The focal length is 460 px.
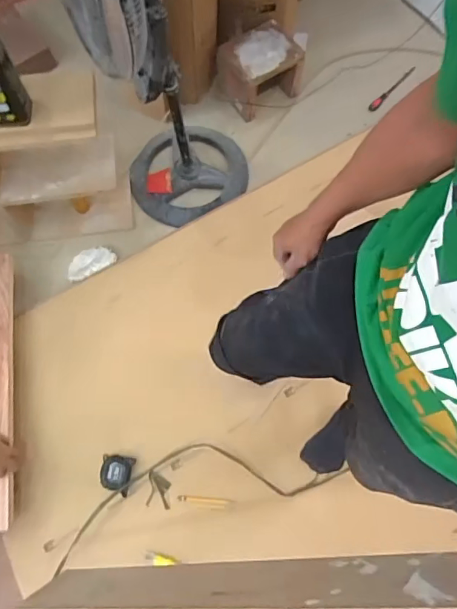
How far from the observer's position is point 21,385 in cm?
127.2

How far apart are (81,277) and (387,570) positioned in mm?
1168

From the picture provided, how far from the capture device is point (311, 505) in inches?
50.62

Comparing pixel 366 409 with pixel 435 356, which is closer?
pixel 435 356

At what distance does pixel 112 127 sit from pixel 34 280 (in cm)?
65.8

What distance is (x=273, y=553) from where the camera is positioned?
124.7 cm

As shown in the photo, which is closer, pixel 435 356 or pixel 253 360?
pixel 435 356

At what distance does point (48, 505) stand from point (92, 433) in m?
0.193

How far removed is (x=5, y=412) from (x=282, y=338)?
87.2 centimetres

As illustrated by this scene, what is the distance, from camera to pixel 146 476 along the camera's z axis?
1.281 m

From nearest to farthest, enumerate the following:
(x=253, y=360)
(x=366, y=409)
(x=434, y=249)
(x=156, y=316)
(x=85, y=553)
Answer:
(x=434, y=249) < (x=366, y=409) < (x=253, y=360) < (x=85, y=553) < (x=156, y=316)

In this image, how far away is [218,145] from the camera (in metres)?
1.668

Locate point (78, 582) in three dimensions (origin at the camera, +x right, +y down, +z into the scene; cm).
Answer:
(-27.7, 49.5, 89.8)

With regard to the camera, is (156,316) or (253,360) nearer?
(253,360)

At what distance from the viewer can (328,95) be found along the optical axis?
5.717 ft

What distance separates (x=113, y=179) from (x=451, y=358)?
1193 millimetres

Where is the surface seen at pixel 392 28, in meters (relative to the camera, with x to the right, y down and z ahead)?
(0.676, -1.149, 1.776)

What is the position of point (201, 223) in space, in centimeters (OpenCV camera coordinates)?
(-9.4, -27.9, 149.0)

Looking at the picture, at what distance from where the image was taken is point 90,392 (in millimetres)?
1323

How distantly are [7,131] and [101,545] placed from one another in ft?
3.380

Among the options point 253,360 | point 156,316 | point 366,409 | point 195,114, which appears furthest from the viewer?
point 195,114

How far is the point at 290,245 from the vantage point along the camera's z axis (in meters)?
0.667

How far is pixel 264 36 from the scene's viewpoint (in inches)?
64.09
